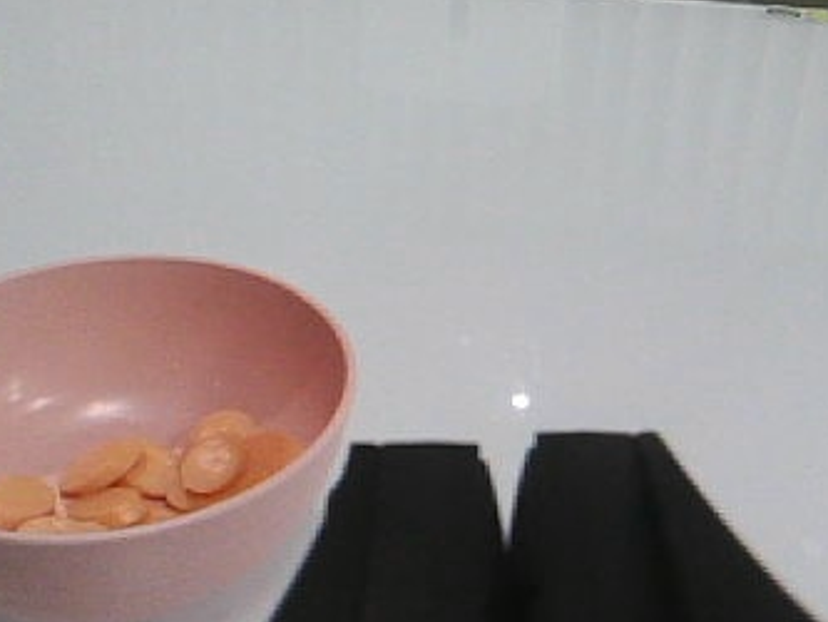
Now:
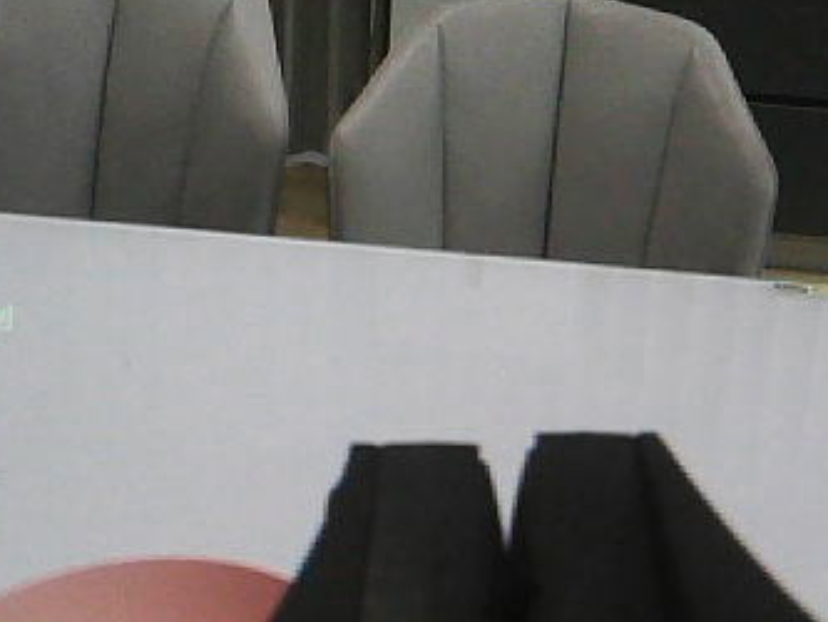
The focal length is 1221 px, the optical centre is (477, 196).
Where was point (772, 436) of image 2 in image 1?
[758, 153]
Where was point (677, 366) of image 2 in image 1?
[664, 88]
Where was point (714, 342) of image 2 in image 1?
[703, 64]
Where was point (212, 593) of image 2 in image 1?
[190, 291]
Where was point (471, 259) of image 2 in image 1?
out of view
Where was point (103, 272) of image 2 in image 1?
out of view
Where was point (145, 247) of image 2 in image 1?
out of view
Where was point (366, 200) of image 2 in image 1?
out of view
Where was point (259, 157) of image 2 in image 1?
out of view
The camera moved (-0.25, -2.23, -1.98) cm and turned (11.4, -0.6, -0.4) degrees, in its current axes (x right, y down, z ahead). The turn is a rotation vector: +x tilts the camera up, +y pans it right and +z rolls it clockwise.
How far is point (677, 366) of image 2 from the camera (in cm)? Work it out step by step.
Same point in image 1: (664, 88)
Lens distortion: small
With the camera's turn undone = (664, 88) rotated by (-11.4, 0.6, 0.4) degrees = (678, 333)
Disparity in y = 333 - 366 = -33 px
Pixels from centre = 333 - 196 = 137 px
Depth = (focal length * move down - pixels from centre * move ahead) / disparity = (1221 * (-2.23) - 137 * (-1.98)) / (-33) = (-2722.83 - (-271.26)) / (-33) = -2451.57 / (-33) = 74.3 cm
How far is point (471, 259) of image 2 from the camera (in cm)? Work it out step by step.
Same point in image 1: out of view, so can't triangulate
Depth ≈ 91.4 cm
